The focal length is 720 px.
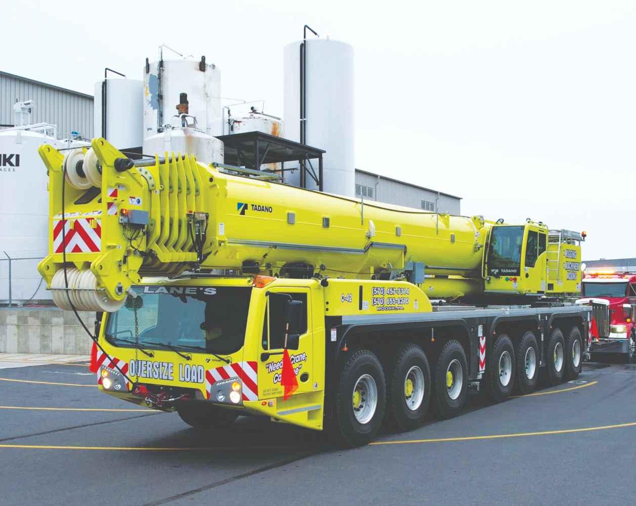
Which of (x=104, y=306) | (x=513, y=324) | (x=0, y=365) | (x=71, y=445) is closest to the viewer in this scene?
(x=104, y=306)

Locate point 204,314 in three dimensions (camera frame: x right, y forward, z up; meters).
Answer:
(-1.31, 8.29, -0.72)

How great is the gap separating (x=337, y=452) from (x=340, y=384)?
836 mm

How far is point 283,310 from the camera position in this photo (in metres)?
8.20

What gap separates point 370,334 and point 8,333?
16330 millimetres

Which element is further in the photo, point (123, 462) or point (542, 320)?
point (542, 320)

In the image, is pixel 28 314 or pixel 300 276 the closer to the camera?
pixel 300 276

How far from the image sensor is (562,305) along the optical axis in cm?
1648

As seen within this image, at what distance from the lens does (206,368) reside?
798cm

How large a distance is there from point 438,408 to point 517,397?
333 centimetres

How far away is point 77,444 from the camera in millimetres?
9328

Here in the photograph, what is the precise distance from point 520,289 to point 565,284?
2.40 meters

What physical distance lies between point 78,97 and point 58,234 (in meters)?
27.4

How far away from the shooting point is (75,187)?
816 centimetres

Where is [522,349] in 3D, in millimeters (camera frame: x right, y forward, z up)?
(4008, 14047, -1890)

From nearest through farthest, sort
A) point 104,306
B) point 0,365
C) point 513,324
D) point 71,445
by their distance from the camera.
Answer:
1. point 104,306
2. point 71,445
3. point 513,324
4. point 0,365

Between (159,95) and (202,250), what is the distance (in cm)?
1449

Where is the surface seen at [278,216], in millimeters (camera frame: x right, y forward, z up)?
(-515, 9352, 479)

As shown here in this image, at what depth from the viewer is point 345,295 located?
29.9 feet

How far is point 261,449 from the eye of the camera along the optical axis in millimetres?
9016

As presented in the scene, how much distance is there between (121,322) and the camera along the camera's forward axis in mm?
8961

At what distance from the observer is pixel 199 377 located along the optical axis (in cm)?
802

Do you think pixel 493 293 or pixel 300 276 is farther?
pixel 493 293
